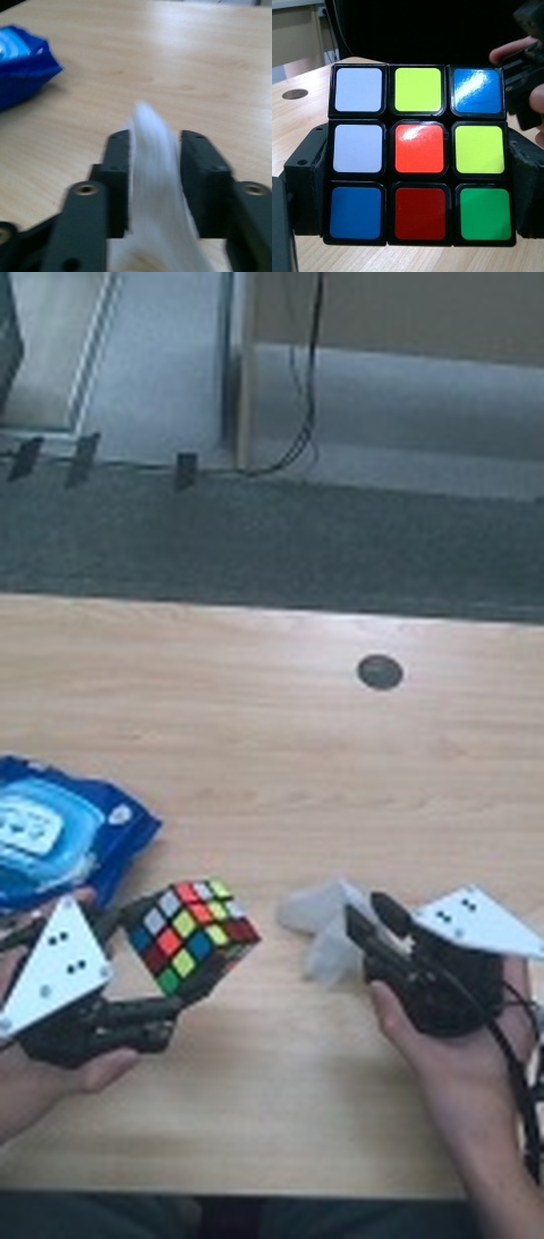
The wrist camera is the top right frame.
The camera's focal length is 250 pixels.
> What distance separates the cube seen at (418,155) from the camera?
0.083 m
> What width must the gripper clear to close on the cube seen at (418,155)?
0.061 m
